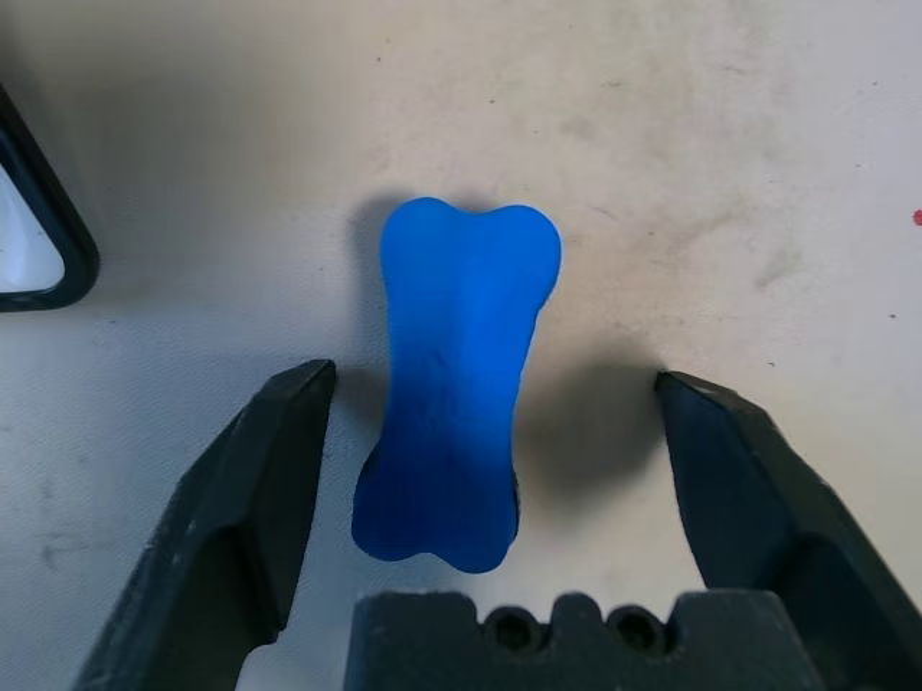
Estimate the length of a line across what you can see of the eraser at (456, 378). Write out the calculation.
Actual size ≈ 7.0 cm
Edges: (438, 557), (474, 212)
Apparent size = √((474 − 438)² + (557 − 212)²) = 347 px
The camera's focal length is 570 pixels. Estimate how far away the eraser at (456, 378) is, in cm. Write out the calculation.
Depth = focal length × actual size ÷ apparent size = 570 × 7.0 ÷ 347 = 11.5 cm
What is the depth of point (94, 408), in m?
0.132
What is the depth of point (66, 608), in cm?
13.6
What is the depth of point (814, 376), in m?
0.126
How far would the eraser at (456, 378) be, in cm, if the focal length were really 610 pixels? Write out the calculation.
Depth = focal length × actual size ÷ apparent size = 610 × 7.0 ÷ 347 = 12.3 cm
